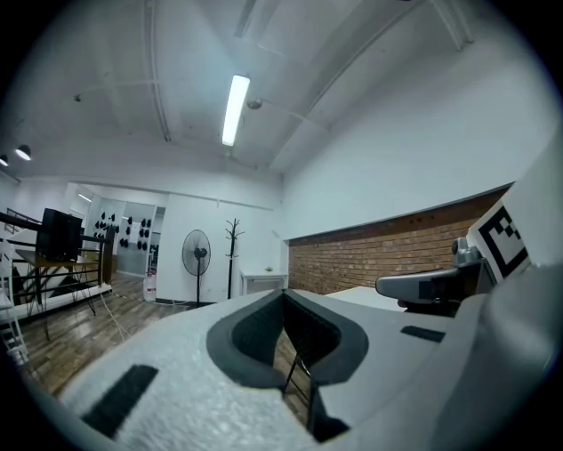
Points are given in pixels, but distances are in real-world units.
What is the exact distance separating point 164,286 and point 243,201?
2.299 meters

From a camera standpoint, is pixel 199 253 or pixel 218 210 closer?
pixel 199 253

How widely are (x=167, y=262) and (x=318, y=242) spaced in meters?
2.712

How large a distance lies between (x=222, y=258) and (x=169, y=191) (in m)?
1.709

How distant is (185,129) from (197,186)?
50.56 inches

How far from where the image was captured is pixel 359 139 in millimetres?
1359

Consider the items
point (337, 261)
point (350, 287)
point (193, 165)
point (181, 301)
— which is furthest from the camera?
point (193, 165)

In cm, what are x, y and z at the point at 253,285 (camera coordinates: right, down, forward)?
(-57.9, 122.5, 259.3)

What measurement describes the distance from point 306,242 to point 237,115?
228.4 cm

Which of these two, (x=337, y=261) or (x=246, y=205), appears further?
(x=246, y=205)

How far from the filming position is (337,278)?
5.424 feet

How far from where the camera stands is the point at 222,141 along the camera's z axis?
1924 millimetres

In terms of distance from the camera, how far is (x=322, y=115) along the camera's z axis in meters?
1.676

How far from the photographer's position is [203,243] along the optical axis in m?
2.198

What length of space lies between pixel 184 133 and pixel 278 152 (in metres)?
2.128

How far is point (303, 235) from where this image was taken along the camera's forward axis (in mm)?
2264

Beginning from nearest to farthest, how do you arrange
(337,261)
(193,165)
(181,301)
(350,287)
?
1. (350,287)
2. (337,261)
3. (181,301)
4. (193,165)

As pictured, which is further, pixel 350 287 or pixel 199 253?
pixel 199 253

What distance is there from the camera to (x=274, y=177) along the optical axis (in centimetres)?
323.5

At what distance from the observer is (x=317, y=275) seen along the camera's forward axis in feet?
6.601

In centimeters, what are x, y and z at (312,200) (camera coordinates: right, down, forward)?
(51.1, -40.9, 215.2)

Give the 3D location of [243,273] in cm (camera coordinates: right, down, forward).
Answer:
(-65.2, 82.6, 218.4)

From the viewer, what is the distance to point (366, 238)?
4.490ft
